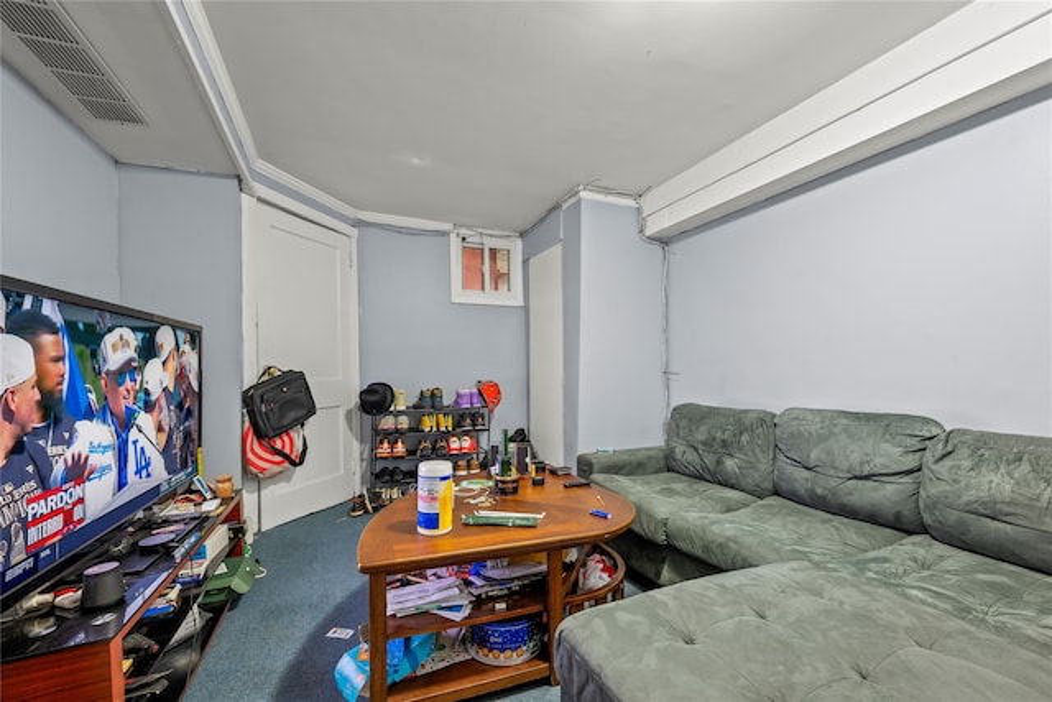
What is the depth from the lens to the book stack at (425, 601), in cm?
140.1
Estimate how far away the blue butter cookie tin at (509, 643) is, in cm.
144.3
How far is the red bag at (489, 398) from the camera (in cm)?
381.8
